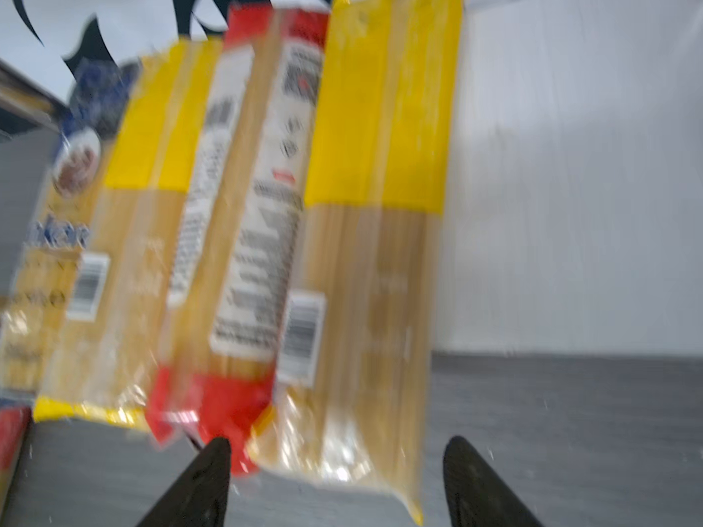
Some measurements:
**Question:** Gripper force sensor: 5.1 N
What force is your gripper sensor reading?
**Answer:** It reads 5.1 N.

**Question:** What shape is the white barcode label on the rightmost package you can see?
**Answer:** Rectangular

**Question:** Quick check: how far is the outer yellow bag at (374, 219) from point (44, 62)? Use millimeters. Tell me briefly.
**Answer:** Around 502 mm, point to point.

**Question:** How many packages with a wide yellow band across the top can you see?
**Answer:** You can see two packages with a wide yellow band.

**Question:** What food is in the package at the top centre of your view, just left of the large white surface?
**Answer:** Spaghetti

